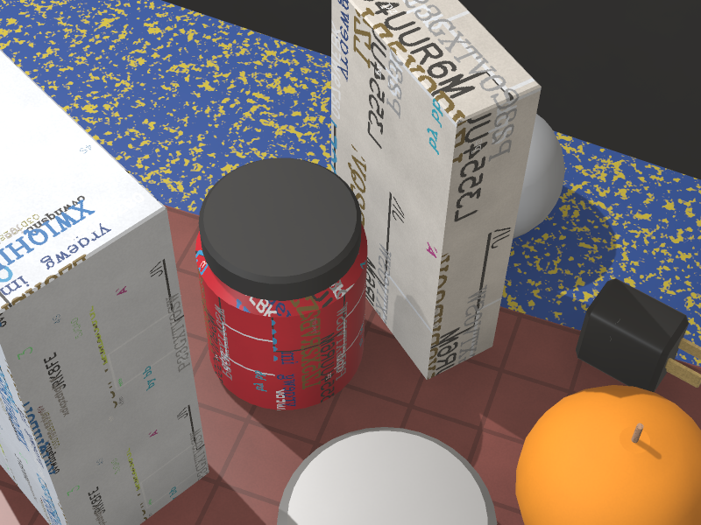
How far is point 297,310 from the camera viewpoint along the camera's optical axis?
1.606 ft

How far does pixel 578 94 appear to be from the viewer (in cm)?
98.6

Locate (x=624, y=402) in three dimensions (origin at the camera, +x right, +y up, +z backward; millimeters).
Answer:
(104, -53, -477)

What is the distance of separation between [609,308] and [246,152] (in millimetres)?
209

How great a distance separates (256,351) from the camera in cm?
51.1

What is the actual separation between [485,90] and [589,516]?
0.159 m

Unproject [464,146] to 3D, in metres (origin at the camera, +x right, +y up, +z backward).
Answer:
(0.040, 0.041, -0.443)

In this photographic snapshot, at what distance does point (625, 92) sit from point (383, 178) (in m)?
0.505

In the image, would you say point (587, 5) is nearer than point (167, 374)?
No

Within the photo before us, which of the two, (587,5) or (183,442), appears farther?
(587,5)

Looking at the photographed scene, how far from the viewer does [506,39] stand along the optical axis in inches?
38.44

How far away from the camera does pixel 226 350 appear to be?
52.4cm

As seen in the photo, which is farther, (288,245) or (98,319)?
(288,245)

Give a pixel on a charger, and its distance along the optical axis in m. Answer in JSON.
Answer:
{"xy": [635, 338], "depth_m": 0.534}

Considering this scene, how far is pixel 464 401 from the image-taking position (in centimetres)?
55.7

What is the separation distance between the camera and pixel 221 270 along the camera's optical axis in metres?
0.485

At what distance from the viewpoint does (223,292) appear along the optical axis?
494 millimetres

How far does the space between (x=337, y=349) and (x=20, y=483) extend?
14.1 centimetres
